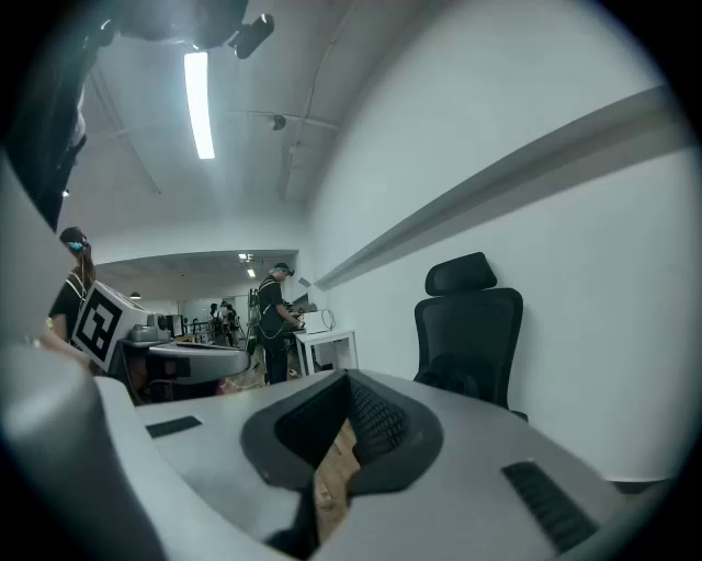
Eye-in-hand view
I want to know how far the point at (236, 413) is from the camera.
0.05 m.

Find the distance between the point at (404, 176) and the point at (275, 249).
2.21 m.

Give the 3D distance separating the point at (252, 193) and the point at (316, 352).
2.94 m.

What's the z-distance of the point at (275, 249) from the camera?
2.45 m.

